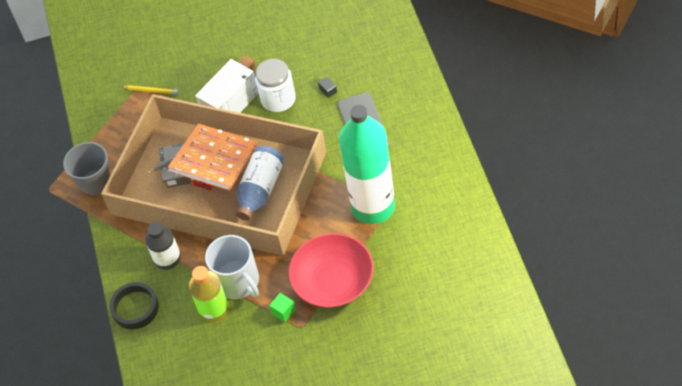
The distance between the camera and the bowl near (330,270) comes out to 8 feet.
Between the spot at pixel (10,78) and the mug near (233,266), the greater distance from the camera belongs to the spot at pixel (10,78).
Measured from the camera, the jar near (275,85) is 9 feet away.
